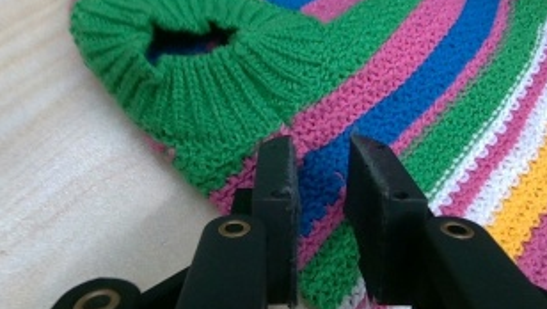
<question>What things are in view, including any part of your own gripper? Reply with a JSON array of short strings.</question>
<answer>["striped knitted garment", "light wooden surface", "black gripper fingers"]</answer>
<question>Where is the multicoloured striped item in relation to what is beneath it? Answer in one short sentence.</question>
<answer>The striped knitted item is lying on the pale wooden surface.</answer>
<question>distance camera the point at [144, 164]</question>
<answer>Approx. 11.0 centimeters.</answer>
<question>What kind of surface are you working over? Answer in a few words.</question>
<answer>A light wooden surface</answer>
